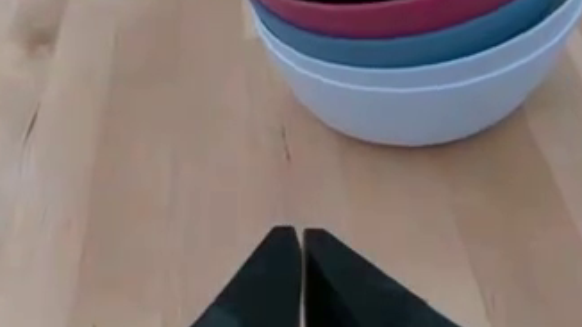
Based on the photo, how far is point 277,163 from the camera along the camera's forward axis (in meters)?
0.31

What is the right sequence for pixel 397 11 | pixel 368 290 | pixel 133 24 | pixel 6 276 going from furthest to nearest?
1. pixel 133 24
2. pixel 6 276
3. pixel 397 11
4. pixel 368 290

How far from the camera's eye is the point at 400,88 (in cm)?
25.1

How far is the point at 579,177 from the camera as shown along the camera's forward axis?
0.919ft

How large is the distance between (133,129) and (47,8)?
18.4 centimetres

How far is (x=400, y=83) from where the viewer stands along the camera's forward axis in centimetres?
24.8

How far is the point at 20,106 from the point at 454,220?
0.953 ft

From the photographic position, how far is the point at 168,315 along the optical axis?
266 millimetres

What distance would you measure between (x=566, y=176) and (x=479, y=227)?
50mm

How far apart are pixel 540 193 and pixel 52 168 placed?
26.6 centimetres

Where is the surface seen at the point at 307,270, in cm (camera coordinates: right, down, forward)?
(0.2, 1.7, 9.2)

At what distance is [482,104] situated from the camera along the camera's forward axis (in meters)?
0.26

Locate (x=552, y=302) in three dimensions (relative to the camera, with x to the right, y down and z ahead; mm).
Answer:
(105, 57, 245)

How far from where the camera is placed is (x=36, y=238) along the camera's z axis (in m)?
0.31

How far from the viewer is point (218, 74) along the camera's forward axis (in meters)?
0.37

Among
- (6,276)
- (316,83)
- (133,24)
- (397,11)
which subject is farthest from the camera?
(133,24)

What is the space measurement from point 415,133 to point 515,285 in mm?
80

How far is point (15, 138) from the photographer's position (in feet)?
1.19

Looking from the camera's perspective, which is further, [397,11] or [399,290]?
[397,11]

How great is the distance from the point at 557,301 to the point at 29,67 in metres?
0.37

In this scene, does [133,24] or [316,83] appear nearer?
[316,83]

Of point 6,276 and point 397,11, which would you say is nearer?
point 397,11

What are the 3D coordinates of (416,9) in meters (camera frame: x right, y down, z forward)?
(0.046, -0.057, 0.219)
